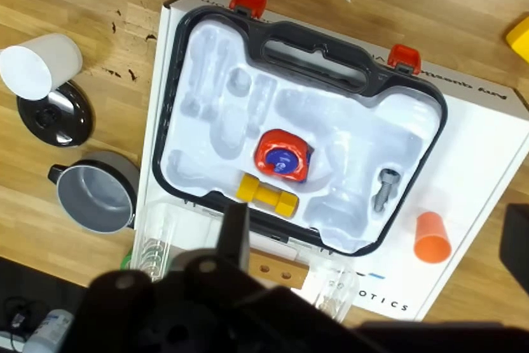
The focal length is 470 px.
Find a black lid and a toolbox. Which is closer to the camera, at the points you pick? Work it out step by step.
Black lid: at (57, 115), depth ≈ 72.1 cm
Toolbox: at (300, 125), depth ≈ 49.1 cm
Depths: 49.1 < 72.1
Closer: toolbox
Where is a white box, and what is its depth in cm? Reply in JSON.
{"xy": [492, 130], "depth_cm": 49.9}
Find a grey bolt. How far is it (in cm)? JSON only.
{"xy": [388, 178], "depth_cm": 49.0}
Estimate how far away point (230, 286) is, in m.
0.106
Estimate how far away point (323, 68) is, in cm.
47.1
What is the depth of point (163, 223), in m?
0.636
